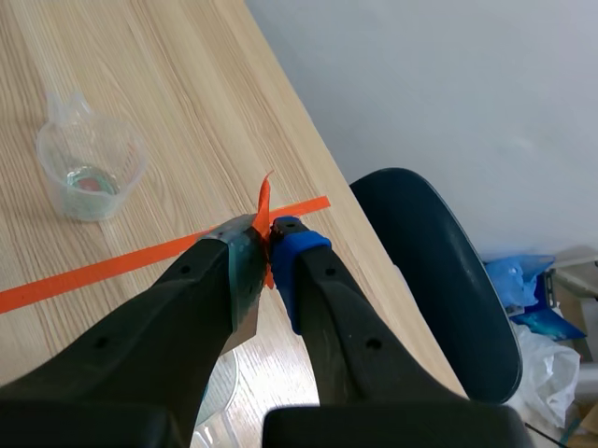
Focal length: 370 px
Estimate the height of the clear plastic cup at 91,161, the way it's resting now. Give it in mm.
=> 86 mm
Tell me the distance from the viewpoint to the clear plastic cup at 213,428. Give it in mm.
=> 337 mm
